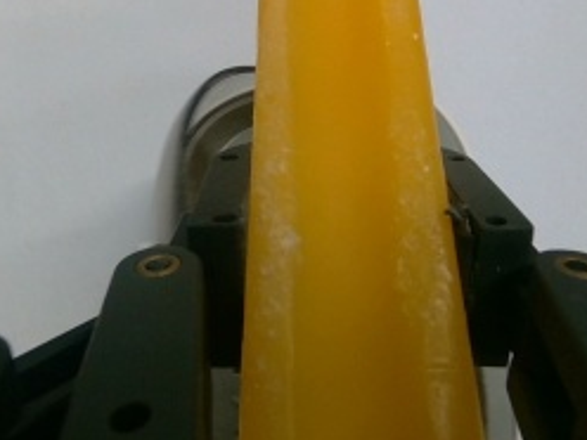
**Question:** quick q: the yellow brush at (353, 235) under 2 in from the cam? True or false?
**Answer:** false

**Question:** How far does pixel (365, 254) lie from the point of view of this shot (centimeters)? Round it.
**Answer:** 8 cm

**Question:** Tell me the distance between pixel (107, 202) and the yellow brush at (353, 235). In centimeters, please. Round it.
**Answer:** 12 cm

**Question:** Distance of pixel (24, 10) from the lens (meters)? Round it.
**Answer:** 0.19 m

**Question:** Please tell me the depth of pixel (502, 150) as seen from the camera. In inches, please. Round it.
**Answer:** 8 in

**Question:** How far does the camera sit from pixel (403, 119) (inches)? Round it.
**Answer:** 3 in

